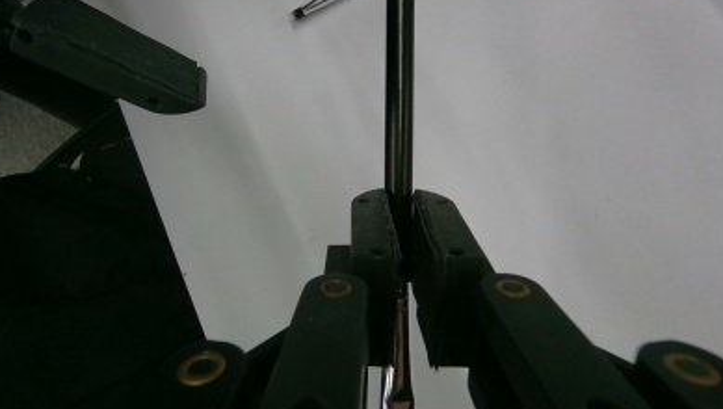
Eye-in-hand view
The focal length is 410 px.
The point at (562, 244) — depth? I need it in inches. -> It's roughly 7.2 in from the lens.
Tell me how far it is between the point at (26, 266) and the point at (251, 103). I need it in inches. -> The distance is about 6.7 in.
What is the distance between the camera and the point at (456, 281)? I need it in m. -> It's about 0.074 m away.
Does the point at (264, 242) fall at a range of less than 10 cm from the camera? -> No
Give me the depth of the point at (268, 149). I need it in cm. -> About 21.7 cm.
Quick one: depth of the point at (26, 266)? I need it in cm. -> The camera is 24.2 cm from the point at (26, 266).
